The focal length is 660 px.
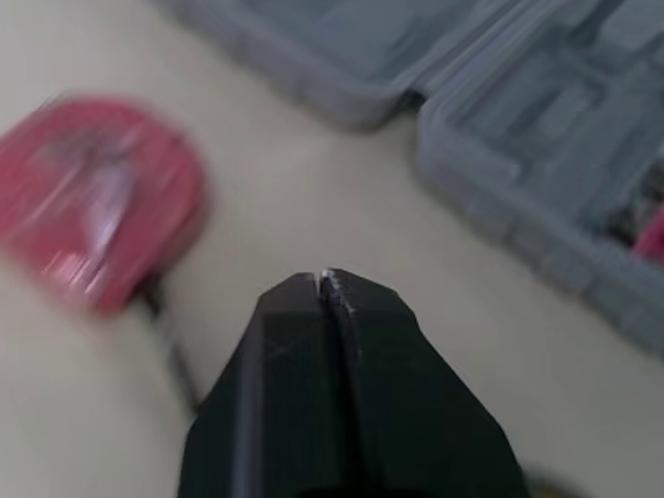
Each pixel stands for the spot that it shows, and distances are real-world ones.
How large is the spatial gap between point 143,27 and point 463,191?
4.96 inches

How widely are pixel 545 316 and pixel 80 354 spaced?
0.126 meters

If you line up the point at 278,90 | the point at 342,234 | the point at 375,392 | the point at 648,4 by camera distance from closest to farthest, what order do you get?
the point at 375,392
the point at 342,234
the point at 278,90
the point at 648,4

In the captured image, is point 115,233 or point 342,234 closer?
point 115,233

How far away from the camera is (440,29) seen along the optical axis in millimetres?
242

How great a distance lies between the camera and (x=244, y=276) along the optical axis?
176 millimetres

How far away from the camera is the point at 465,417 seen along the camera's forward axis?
0.215ft

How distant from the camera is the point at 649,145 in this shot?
0.735ft

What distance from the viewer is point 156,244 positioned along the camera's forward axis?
0.534ft

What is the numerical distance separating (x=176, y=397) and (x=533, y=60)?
0.170 meters

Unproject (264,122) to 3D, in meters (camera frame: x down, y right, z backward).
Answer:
(-0.042, -0.022, -0.211)

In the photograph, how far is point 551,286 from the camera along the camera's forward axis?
19.5 cm

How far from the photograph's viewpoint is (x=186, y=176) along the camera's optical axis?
177 millimetres

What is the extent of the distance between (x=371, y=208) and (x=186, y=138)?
0.192 ft

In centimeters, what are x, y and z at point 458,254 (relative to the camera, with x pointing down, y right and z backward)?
(0.2, 3.7, -19.5)

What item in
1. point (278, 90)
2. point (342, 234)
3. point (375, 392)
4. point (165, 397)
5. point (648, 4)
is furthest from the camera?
point (648, 4)

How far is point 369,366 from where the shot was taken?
6.9 centimetres

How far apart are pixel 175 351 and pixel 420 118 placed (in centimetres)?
10.5

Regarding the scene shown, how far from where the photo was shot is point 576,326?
0.189 m

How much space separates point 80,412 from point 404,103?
141mm

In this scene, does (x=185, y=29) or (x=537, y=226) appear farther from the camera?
(x=185, y=29)

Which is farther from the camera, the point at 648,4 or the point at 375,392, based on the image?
the point at 648,4

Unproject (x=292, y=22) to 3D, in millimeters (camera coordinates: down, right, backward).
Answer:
(-83, -14, -237)
